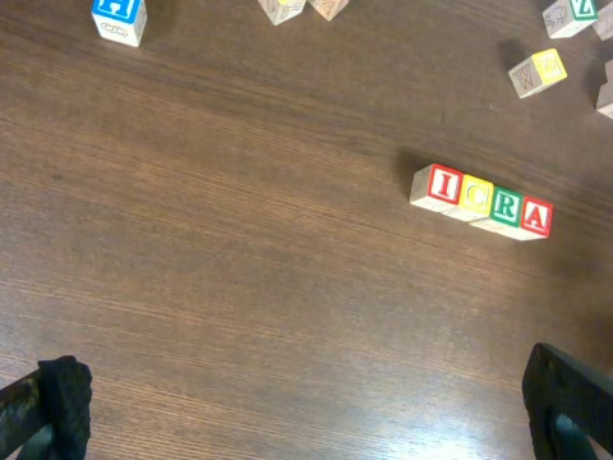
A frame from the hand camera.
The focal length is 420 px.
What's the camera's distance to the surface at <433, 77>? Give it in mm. 398 millimetres.
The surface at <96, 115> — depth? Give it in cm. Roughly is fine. 31 centimetres.
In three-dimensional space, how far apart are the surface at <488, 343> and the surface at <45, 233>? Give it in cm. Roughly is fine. 38 centimetres.
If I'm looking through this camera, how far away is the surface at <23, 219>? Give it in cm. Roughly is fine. 29 centimetres.
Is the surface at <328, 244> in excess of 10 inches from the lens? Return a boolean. True
